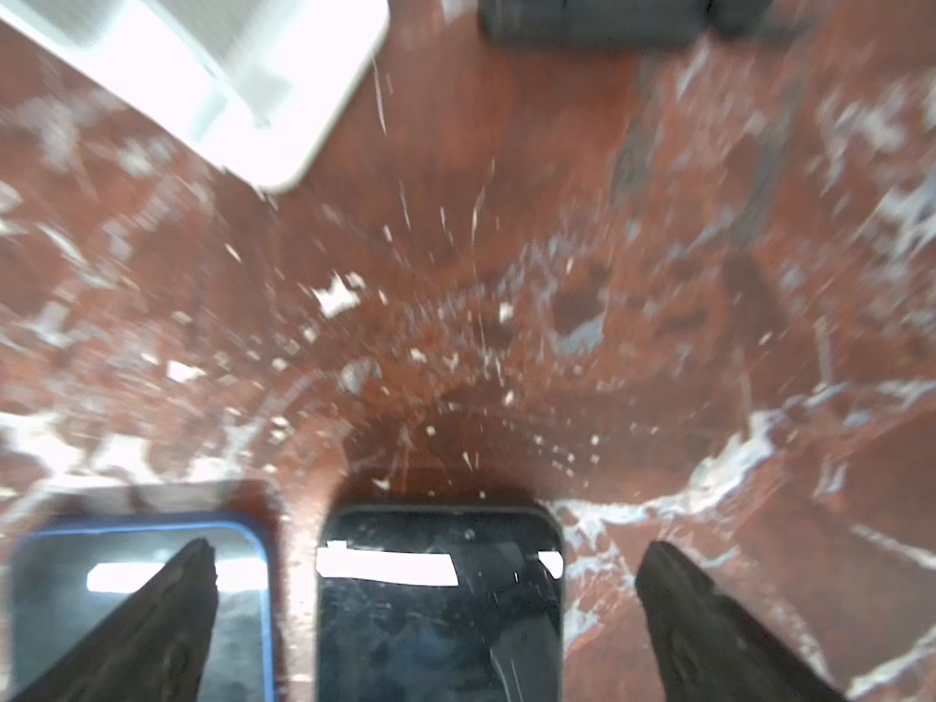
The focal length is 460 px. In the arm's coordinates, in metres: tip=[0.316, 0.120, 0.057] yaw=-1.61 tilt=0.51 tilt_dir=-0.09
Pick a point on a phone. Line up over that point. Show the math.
Phone: pixel (437, 581)
Going straight down, the gripper lands at: (424, 483)
Offset right in the image ≈ 0.004 m
Offset up in the image ≈ -0.024 m
Image right, in the arm's axes = (cos(yaw), sin(yaw)) = (cos(-1.61), sin(-1.61)) = (-0.039, -0.999)
Image up, in the arm's axes = (-sin(yaw), cos(yaw)) = (0.999, -0.039)
Move = offset right · image right + offset up · image up = 0.004 · (-0.039, -0.999) + (-0.024) · (0.999, -0.039) = (-0.024, -0.003) m
New position = tip + move = (0.316, 0.120) + (-0.024, -0.003) = (0.292, 0.117) m
Length of the move = √((-0.024)² + (-0.003)²) = 0.024 m
Lined up before moving (within 0.02 m)? 0.024 ≥ 0.02, so no
